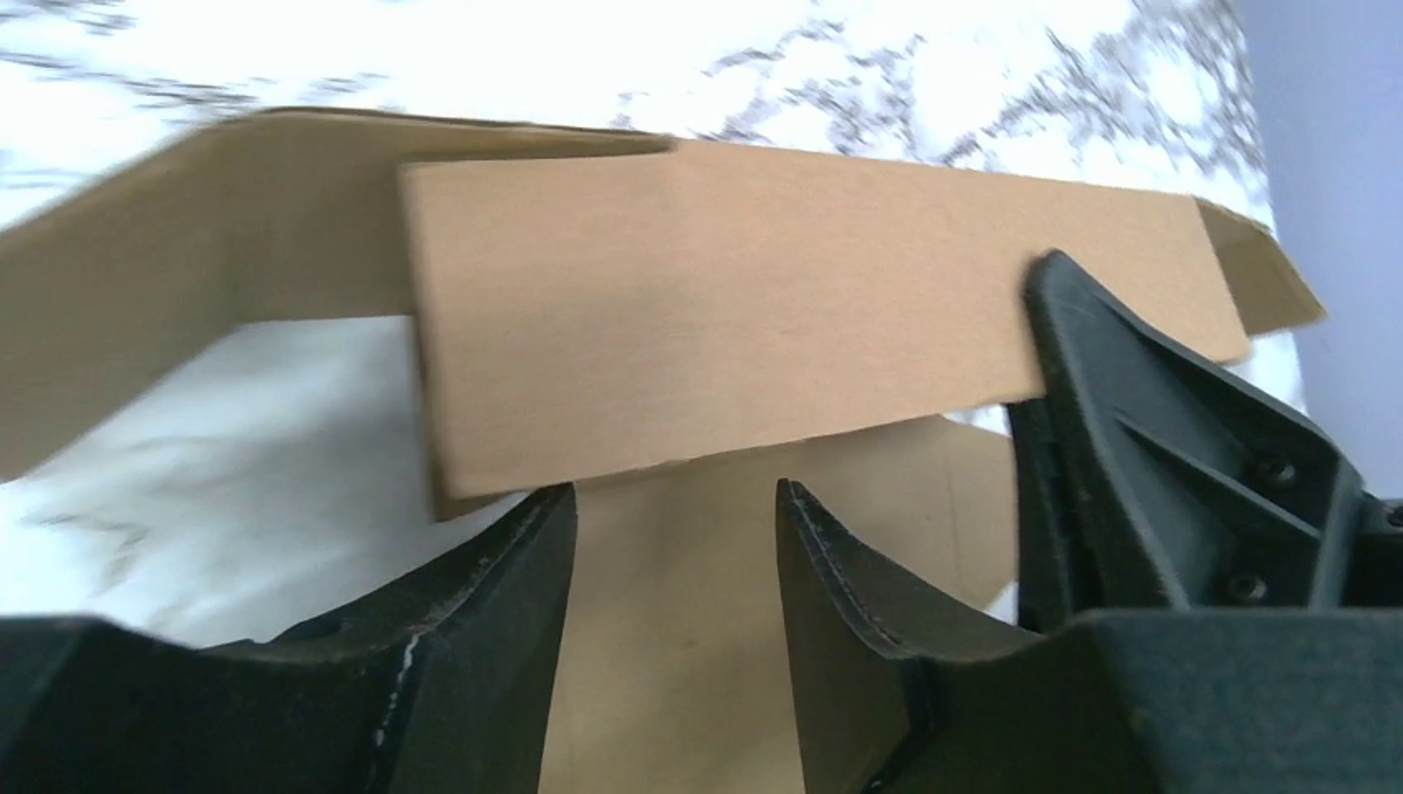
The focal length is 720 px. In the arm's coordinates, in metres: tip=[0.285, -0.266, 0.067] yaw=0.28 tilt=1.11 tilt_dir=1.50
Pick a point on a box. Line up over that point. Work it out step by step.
Box: at (713, 313)
Going straight down, the gripper lands at: (564, 496)
Gap right in the picture ≈ -0.018 m, ignoring height (the point only appears right of the landing spot because of the viewpoint)
Gap up in the picture ≈ 0.027 m
Picture right, in the arm's axes = (cos(yaw), sin(yaw)) = (cos(0.28), sin(0.28)) = (0.961, 0.276)
Picture up, in the arm's axes = (-sin(yaw), cos(yaw)) = (-0.276, 0.961)
Move = gap right × picture right + gap up × picture up = -0.018 × (0.961, 0.276) + 0.027 × (-0.276, 0.961) = (-0.025, 0.021) m
New position = tip + move = (0.285, -0.266) + (-0.025, 0.021) = (0.260, -0.245) m
Length of the move = √((-0.025)² + 0.021²) = 0.033 m
Lined up to begin with (within 0.02 m)? 0.033 ≥ 0.02, so no
